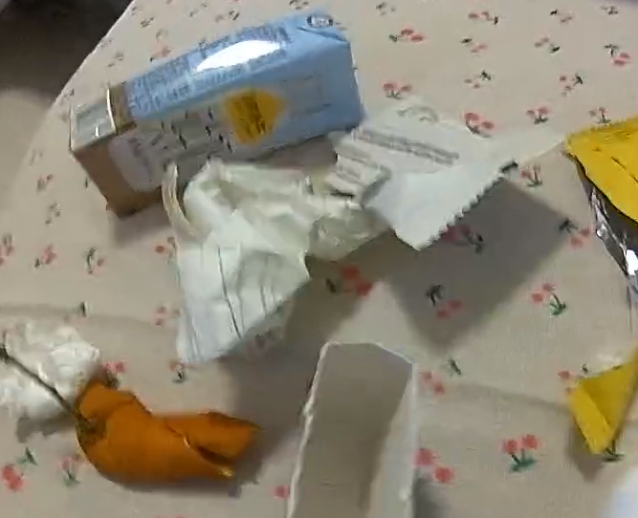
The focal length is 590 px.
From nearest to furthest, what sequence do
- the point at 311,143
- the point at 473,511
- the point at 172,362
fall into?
the point at 473,511, the point at 172,362, the point at 311,143

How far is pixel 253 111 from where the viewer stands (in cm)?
23.6

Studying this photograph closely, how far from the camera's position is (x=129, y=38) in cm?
38.2

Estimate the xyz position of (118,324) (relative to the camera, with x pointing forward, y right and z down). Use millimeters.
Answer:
(226, -80, 24)

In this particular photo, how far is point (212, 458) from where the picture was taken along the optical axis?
0.572 feet

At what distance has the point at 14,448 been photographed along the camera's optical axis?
0.667 ft

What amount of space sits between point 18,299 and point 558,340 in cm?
23.2

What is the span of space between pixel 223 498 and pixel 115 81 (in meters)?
0.273

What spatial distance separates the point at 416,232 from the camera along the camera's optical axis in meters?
0.176

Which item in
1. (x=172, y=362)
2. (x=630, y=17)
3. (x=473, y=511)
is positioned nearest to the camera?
(x=473, y=511)

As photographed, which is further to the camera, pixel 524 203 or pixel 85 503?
pixel 524 203

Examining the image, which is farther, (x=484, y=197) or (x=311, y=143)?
(x=311, y=143)

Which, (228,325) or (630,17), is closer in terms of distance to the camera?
(228,325)

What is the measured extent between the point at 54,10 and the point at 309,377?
129.0 centimetres

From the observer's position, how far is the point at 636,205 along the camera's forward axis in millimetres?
192

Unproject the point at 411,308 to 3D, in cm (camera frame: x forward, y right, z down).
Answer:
(20.6, 3.3, 1.7)

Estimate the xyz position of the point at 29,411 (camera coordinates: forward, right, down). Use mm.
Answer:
(197, -109, 53)

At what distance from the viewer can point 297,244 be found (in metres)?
0.184

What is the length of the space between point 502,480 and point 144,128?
0.602 ft

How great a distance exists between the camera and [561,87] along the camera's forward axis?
26.0 cm

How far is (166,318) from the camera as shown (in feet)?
0.728

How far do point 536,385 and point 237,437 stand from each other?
0.098 metres

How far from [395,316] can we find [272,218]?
0.056 metres
